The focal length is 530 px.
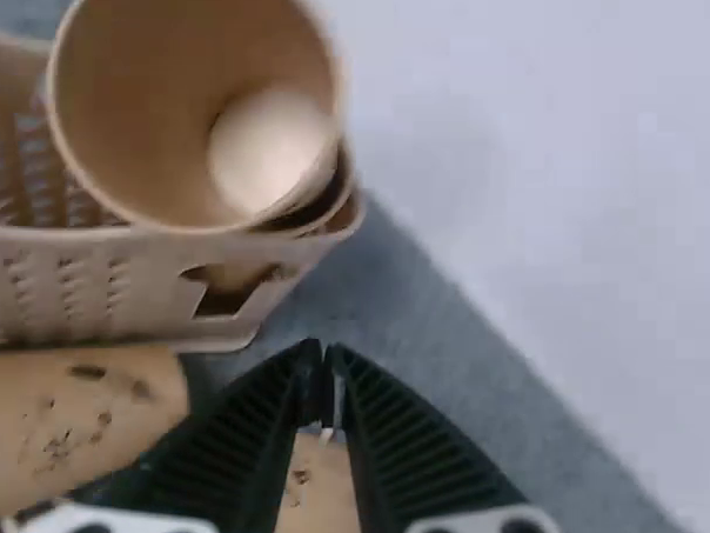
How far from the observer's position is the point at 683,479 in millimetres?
403

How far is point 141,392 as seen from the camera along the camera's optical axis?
0.805 ft

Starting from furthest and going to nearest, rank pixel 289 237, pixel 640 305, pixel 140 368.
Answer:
1. pixel 640 305
2. pixel 140 368
3. pixel 289 237

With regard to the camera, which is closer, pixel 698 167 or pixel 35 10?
pixel 698 167

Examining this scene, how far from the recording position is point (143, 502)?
7.9 centimetres

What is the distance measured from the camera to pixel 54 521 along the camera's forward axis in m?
0.072

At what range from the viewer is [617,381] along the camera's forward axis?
389mm

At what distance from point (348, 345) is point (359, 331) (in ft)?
0.043

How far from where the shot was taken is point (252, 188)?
208mm

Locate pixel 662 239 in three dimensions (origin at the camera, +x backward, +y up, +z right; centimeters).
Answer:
(-30.9, 1.6, 17.6)

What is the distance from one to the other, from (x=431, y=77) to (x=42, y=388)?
10.66 inches

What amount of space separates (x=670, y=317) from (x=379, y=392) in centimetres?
29.4

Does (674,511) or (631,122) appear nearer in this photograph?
(631,122)

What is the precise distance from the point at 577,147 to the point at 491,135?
0.052 meters

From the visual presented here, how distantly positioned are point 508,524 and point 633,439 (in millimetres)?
396

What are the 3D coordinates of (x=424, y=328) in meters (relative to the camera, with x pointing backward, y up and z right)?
(-0.383, -0.045, 0.050)

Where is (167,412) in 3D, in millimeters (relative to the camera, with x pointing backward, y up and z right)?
(-249, -68, -87)

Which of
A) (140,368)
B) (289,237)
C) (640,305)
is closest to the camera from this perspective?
(289,237)

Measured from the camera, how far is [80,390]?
9.21 inches

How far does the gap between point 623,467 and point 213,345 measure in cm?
31.7

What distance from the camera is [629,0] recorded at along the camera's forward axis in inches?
10.02

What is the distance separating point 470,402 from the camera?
1.230 feet
